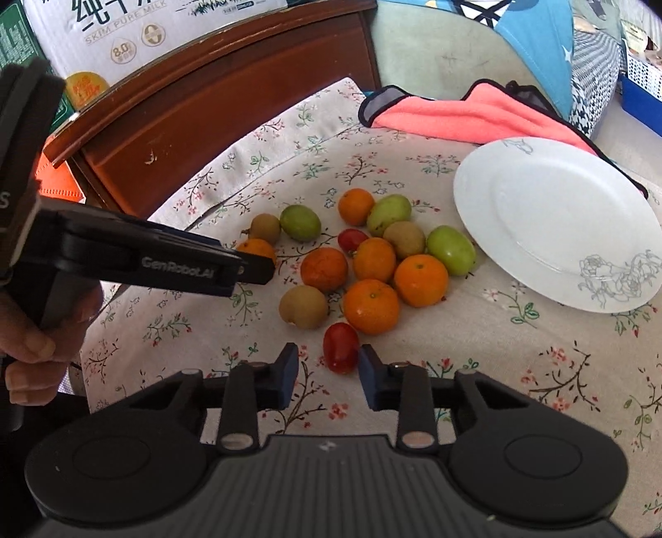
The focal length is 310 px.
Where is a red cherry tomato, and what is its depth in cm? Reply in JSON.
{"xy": [341, 339], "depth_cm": 16.8}
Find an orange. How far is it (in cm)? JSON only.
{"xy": [371, 307], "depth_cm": 16.8}
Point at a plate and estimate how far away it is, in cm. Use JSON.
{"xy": [562, 221], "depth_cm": 18.9}
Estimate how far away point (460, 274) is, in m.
0.18
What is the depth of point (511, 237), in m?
0.19
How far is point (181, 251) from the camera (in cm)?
11.5
